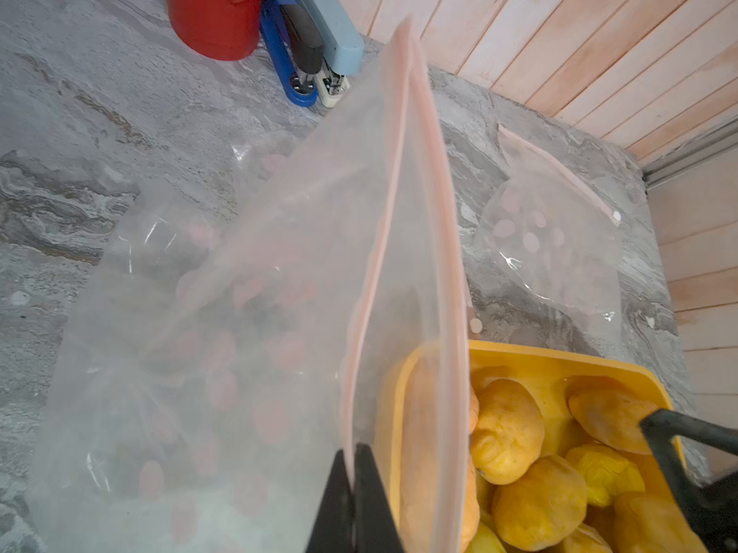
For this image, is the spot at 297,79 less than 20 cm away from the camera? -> no
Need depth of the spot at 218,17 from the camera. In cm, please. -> Roughly 28.7 cm.
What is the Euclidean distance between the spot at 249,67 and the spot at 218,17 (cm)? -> About 5.3 cm.
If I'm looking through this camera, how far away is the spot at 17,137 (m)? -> 0.238 m or so.
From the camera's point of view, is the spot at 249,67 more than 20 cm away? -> yes
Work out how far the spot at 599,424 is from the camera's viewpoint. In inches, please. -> Estimated at 13.5 in.
